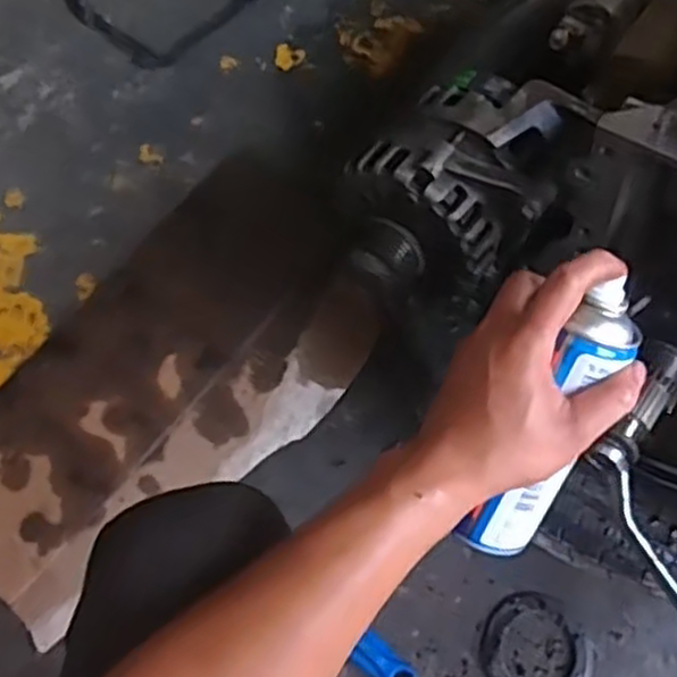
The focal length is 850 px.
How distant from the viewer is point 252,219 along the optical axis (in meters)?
0.907

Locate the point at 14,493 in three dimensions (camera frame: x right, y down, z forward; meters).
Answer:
(-0.309, 0.148, 0.805)

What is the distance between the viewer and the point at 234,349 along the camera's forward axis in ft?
2.788

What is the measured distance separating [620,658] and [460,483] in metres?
0.408

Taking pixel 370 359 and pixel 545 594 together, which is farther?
pixel 370 359

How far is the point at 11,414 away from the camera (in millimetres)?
836

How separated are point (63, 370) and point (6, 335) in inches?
2.93

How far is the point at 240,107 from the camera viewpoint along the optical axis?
968 millimetres

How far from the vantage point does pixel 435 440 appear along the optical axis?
453 mm

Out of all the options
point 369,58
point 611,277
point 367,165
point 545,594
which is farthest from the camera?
point 369,58

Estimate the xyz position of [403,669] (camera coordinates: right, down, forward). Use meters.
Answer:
(0.057, 0.289, 0.722)

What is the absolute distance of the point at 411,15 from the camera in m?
1.003

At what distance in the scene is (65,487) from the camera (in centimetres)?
80.4

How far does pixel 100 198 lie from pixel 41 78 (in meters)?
0.169

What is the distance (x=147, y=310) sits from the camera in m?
0.876

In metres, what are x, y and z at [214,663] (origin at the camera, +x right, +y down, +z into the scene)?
(-0.056, 0.147, 0.375)

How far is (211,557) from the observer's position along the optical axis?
0.452 metres

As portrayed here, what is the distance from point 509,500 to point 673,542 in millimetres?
214

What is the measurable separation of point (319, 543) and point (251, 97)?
2.210 feet

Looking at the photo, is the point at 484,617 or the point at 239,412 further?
the point at 239,412

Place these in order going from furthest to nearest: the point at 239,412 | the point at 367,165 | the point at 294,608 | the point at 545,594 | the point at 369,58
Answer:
the point at 369,58 > the point at 239,412 > the point at 545,594 > the point at 367,165 > the point at 294,608

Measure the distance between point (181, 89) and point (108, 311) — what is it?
0.918ft

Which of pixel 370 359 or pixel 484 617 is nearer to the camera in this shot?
pixel 484 617
